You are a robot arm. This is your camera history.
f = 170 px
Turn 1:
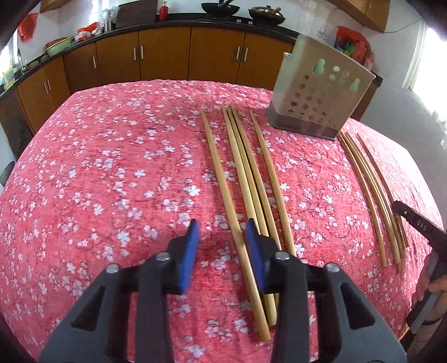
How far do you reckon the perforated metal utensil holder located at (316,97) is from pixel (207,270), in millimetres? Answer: Roughly 235 mm
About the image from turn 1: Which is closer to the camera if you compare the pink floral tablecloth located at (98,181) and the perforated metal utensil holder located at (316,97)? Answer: The pink floral tablecloth
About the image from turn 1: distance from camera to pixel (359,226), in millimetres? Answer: Roughly 150 mm
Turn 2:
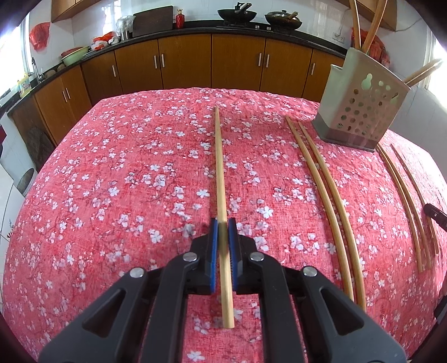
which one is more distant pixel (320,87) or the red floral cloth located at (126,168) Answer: Pixel (320,87)
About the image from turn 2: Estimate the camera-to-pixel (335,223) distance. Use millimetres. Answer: Roughly 125 mm
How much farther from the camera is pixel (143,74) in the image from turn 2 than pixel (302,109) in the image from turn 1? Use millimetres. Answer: 813 mm
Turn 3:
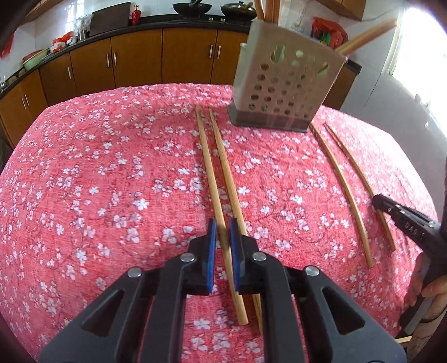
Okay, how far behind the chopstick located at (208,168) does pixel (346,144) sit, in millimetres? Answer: Roughly 99 mm
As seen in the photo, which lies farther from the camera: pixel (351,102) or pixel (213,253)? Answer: Pixel (351,102)
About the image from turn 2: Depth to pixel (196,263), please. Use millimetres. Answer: Roughly 73 mm
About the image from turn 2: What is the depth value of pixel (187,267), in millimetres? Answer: Roughly 70 mm
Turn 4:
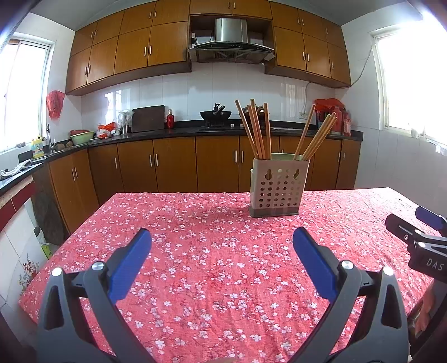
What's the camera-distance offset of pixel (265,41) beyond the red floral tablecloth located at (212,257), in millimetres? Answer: Roughly 1232 mm
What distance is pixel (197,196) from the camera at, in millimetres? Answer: Roughly 510 mm
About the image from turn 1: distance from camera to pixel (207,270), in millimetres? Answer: Roughly 112 mm
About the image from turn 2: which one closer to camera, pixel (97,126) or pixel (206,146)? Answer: Pixel (206,146)
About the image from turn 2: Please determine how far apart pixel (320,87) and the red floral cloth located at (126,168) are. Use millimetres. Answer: Roughly 1526 mm
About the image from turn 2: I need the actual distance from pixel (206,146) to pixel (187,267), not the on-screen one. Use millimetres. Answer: Roughly 141 mm
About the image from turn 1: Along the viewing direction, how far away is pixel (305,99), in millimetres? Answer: Roughly 190 mm
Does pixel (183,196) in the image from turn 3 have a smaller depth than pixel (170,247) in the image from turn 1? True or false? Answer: False
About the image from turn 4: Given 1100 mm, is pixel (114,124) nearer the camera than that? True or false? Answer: False
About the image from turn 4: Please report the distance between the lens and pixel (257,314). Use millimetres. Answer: Roughly 169 mm
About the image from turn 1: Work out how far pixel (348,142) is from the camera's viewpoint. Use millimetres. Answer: Roughly 253 mm
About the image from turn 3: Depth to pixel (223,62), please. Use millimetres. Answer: Roughly 1045 mm
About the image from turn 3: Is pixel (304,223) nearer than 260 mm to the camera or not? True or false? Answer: True
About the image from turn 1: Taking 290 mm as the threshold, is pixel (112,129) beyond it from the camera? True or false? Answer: False
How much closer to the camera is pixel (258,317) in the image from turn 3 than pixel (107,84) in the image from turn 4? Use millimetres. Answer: 1416 mm
